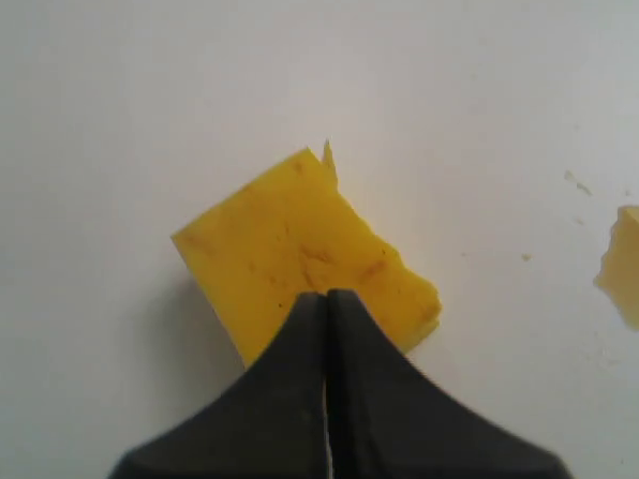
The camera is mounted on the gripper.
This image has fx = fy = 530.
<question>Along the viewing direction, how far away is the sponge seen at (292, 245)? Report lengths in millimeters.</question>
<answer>284 mm</answer>
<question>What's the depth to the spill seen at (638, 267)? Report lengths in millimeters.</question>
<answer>311 mm</answer>
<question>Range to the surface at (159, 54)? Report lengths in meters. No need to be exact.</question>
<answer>0.43 m</answer>
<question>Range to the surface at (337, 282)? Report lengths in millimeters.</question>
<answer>274 mm</answer>
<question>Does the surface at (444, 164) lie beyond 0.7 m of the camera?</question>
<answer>nope</answer>
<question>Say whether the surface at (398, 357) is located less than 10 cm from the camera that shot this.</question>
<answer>yep</answer>
